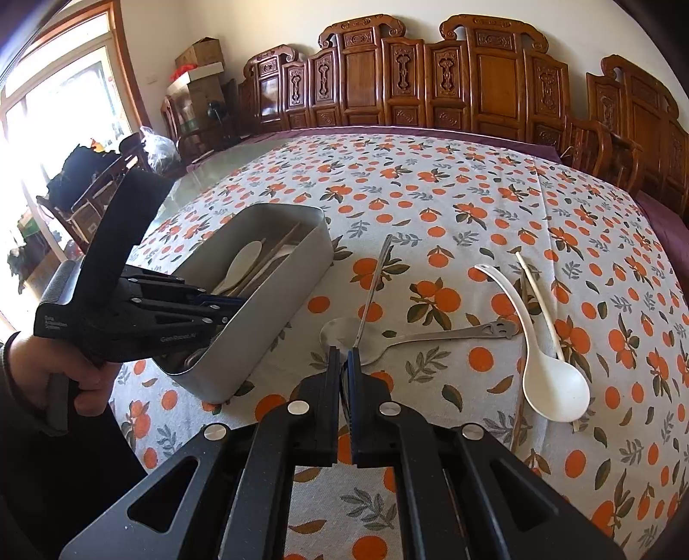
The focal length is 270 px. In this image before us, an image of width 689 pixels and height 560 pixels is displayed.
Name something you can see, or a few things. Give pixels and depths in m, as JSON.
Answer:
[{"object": "tray", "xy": [266, 318], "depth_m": 0.206}, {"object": "white soup spoon", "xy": [556, 388], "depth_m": 0.139}, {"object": "cream chopstick", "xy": [546, 315], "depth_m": 0.185}, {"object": "orange-print cloth", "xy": [430, 193], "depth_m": 0.360}, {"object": "metal spoon", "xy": [451, 333], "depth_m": 0.199}, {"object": "metal knife", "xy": [375, 280], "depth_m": 0.255}]

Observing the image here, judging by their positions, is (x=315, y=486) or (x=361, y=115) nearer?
(x=315, y=486)

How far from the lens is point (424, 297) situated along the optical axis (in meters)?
0.230

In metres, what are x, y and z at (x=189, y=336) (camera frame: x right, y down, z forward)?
(-0.094, 0.028, 0.141)

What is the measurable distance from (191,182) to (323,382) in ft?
2.742

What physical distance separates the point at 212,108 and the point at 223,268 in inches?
71.89

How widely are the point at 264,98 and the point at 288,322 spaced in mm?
1921

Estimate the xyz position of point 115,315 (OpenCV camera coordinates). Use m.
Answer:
(-0.121, 0.013, 0.102)

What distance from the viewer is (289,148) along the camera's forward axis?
0.676 metres

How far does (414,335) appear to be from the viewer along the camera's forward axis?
0.204 meters

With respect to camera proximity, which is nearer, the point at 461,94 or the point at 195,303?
the point at 195,303

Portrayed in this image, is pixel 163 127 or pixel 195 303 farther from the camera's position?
pixel 163 127

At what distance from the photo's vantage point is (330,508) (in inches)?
4.90

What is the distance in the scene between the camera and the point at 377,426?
74 millimetres

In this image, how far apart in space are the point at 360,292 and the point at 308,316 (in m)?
0.053

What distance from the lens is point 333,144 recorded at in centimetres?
62.5

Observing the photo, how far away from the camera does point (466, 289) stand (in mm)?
228

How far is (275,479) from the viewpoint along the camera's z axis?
4.9cm
